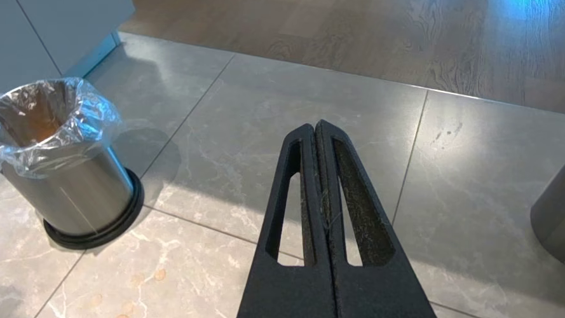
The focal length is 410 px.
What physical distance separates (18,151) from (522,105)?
1127 millimetres

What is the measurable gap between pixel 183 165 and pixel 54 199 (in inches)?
12.19

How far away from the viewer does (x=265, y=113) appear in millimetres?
1087

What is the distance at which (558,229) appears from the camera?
75.2 centimetres

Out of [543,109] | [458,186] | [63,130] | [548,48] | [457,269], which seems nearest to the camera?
[63,130]

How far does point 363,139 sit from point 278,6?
68.8cm

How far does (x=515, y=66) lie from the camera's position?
1.142 meters

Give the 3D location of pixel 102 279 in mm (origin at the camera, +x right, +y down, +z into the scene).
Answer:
(-366, 245, 819)

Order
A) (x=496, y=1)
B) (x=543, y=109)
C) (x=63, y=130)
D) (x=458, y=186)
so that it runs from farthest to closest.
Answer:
(x=496, y=1) → (x=543, y=109) → (x=458, y=186) → (x=63, y=130)

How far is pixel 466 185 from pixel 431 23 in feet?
2.115

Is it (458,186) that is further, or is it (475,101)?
(475,101)

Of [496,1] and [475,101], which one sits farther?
[496,1]

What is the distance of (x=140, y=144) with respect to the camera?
1051 mm

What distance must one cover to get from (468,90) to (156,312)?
0.942 metres

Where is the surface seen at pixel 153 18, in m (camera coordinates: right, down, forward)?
(-0.459, -0.498, 1.424)

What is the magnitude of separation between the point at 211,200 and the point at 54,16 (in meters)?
0.637

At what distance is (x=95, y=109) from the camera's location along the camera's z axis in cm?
74.5

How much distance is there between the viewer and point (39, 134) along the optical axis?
0.820 meters

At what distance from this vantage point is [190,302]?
776mm

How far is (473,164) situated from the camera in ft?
3.051

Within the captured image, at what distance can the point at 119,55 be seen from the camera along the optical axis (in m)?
1.302

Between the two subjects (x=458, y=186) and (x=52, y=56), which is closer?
(x=458, y=186)

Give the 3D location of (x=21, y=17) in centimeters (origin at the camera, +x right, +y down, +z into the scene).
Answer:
(-62.4, -33.8, 95.0)
